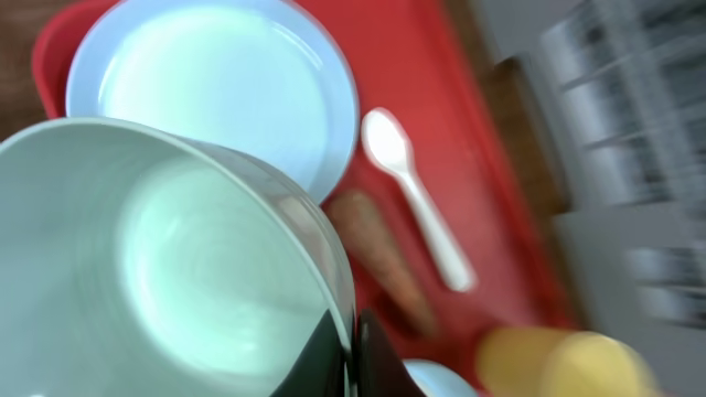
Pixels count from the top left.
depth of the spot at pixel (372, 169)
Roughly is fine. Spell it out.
Twenty-nine centimetres.
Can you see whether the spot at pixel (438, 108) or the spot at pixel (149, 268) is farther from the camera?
The spot at pixel (438, 108).
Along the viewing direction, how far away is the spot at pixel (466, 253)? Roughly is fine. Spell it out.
Thirty centimetres.
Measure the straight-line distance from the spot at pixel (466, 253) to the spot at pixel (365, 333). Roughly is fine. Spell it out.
Twenty-four centimetres.
